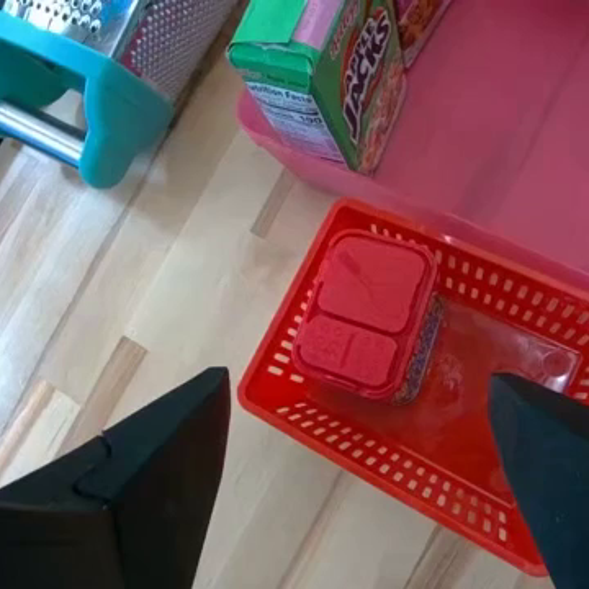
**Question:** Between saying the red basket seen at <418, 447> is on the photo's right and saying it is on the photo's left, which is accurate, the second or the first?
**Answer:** The first

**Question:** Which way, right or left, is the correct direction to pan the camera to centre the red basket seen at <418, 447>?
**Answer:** Right

